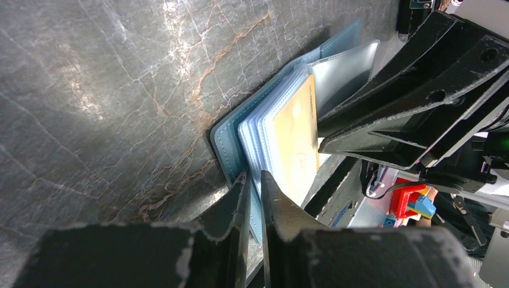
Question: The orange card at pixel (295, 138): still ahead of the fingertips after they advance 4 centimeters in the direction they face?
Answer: No

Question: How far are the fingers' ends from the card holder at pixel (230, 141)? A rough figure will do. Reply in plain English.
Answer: The straight-line distance between the gripper tips and the card holder at pixel (230, 141) is 3 centimeters.

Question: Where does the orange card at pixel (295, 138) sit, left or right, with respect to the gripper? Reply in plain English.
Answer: The side of the gripper that the orange card at pixel (295, 138) is on is the right.

